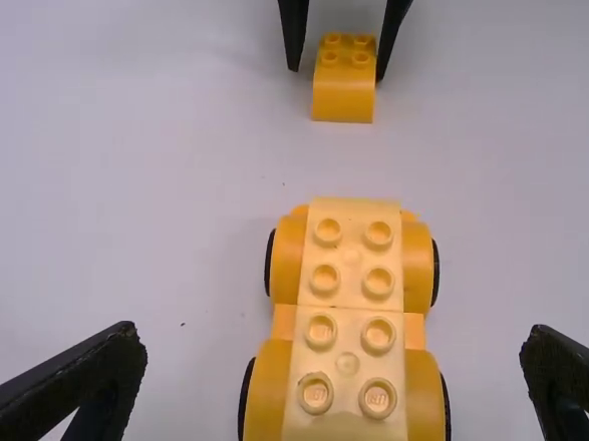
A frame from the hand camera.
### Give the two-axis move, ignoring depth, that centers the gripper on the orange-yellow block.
Right: 0.8 cm, up: 5.1 cm.

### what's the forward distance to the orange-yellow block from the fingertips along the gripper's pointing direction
14.7 cm.

